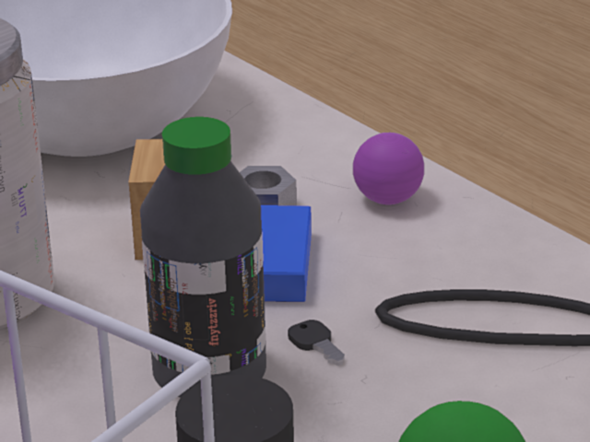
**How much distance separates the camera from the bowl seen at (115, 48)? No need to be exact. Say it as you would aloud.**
one thousand forty-eight millimetres

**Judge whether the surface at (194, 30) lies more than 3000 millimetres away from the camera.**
no

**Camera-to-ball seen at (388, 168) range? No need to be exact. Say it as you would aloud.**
eight hundred eighty-nine millimetres

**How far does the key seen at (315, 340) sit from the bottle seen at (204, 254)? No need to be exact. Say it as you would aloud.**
ninety-nine millimetres

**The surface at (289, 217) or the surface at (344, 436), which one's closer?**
the surface at (344, 436)

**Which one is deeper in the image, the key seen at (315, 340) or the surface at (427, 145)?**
the surface at (427, 145)

